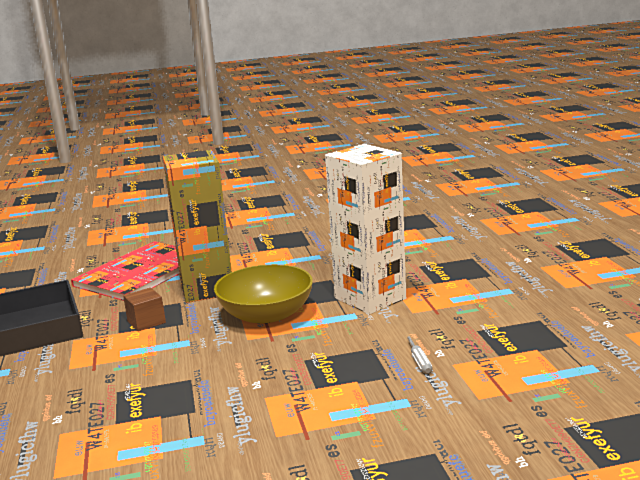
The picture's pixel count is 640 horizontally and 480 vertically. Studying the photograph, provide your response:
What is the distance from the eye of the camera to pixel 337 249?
111.5 cm

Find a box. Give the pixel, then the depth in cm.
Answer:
(367, 226), 105.4 cm

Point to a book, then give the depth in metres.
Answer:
[131,271], 1.268 metres

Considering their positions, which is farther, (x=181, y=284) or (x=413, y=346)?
(x=181, y=284)

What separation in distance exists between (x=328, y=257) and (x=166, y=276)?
0.26m

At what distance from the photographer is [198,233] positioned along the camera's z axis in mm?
1143

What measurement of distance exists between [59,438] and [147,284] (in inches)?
15.08

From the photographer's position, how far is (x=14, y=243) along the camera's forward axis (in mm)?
1464

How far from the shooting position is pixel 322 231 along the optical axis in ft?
4.64

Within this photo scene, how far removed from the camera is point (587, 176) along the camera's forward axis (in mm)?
1603

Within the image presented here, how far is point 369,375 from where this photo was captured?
37.36 inches

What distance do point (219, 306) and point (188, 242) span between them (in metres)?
0.10

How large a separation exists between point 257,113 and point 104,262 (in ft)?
3.71

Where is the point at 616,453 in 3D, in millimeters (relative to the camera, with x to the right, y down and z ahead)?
(287, 207, 782)

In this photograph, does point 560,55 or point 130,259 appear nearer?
point 130,259

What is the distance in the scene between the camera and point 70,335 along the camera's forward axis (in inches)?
42.69

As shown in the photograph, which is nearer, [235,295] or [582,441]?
[582,441]

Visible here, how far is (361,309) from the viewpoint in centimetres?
110.8

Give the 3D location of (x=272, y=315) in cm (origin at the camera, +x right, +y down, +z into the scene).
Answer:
(-6.2, 9.9, 105.9)
